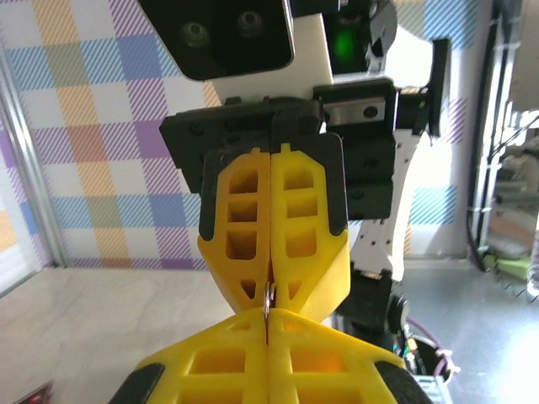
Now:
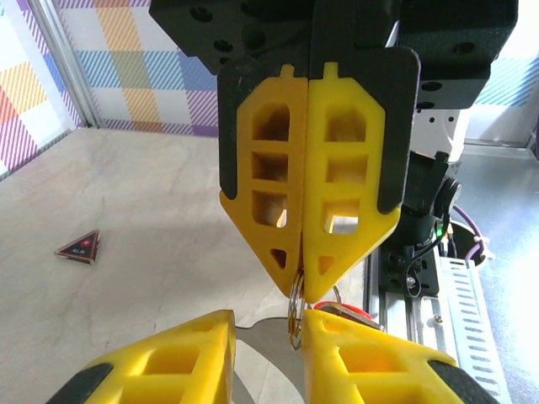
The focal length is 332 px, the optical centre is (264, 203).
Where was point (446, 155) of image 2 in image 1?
[390, 272]
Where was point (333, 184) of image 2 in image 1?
moved
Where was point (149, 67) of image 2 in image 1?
[121, 209]
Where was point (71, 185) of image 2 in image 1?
[28, 331]
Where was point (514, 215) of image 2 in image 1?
[468, 324]
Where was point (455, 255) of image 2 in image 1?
[423, 372]
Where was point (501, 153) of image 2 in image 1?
[445, 265]
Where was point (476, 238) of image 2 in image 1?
[438, 352]
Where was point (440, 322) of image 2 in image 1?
out of view
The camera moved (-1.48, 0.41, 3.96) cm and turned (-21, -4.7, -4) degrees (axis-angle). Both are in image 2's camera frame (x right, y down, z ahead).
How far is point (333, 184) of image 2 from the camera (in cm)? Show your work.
Same point in image 1: it moved, so can't triangulate
Depth ≈ 8.6 cm
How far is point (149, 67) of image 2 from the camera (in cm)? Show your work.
Same point in image 1: (121, 209)
Lens distortion: small
Corrected for the turn = (121, 209) rotated by (21, 4.7, 4) degrees = (148, 75)
Parallax in y = 75 - 67 = 8 px, too small to triangulate
Depth ≈ 77.1 cm
